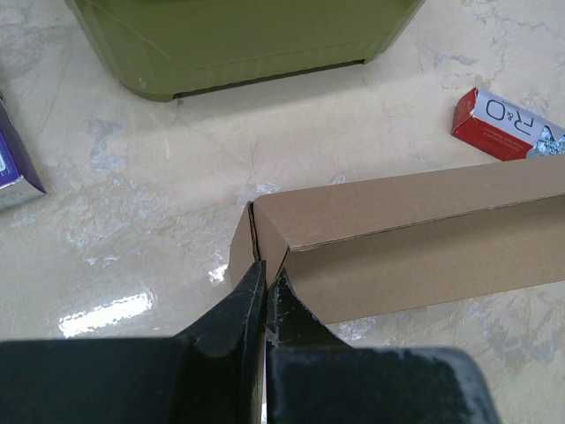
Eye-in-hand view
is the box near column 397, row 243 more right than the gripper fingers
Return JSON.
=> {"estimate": true}
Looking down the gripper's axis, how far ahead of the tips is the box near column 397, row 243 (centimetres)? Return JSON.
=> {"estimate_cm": 2.8}
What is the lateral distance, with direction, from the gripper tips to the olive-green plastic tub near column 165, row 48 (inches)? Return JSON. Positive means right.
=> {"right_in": -3.5}
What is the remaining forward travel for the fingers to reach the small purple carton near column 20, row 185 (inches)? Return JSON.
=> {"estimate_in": 4.9}
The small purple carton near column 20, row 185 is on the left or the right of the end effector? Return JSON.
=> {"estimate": "left"}
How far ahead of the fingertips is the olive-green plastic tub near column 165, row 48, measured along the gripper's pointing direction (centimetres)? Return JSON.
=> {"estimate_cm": 20.2}
